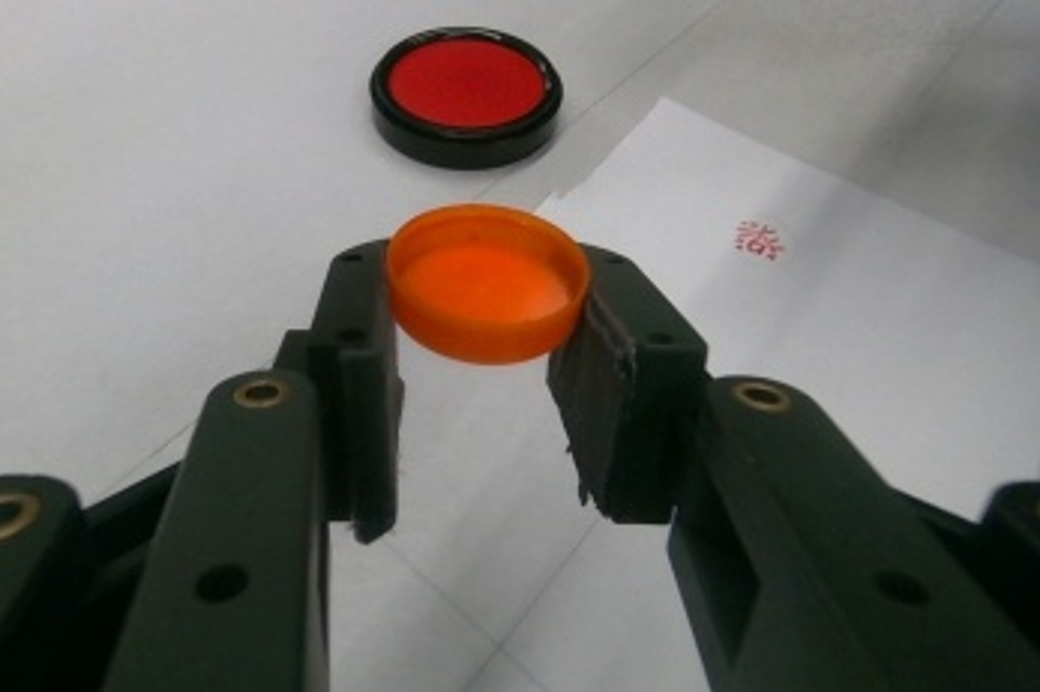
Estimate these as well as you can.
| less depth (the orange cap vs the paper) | the orange cap |
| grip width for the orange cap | 0.025 meters |
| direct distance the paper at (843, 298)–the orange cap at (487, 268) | 0.161 meters |
